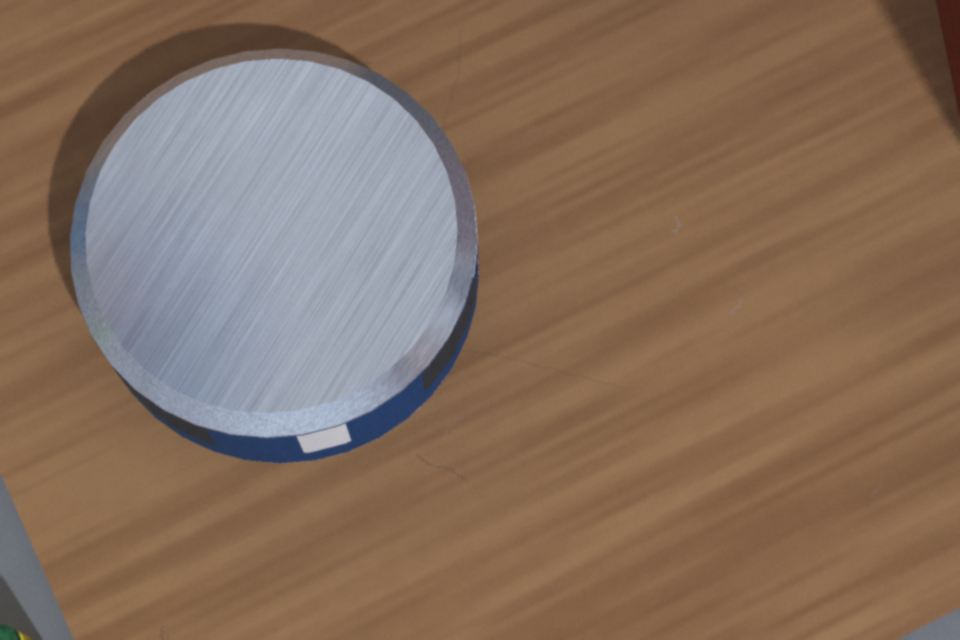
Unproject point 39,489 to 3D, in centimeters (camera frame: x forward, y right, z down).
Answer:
(44.5, -9.6, 3.7)

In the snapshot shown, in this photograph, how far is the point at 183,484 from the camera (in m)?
0.445

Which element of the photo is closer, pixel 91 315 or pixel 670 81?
pixel 91 315

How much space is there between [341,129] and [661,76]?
83 mm

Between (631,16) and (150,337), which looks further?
(631,16)

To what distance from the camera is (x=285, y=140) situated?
1.406ft

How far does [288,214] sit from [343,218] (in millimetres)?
11

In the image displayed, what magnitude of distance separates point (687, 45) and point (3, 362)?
17.0cm

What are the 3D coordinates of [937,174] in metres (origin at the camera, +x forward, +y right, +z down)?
(0.462, 0.103, -0.033)

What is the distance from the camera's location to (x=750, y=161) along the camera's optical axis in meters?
0.463

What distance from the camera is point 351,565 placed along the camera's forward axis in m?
0.439

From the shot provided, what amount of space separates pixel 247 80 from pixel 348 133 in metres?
0.025

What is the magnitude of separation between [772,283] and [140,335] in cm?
14.0

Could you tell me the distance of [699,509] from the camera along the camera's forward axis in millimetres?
442

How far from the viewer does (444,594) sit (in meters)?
0.438

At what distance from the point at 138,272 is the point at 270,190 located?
0.105ft

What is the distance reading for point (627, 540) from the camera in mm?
440

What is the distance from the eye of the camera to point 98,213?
42.5cm

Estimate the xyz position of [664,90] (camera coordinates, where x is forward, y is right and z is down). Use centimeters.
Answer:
(46.8, 4.2, -5.2)

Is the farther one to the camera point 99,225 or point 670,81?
point 670,81

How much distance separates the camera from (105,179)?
1.400 feet
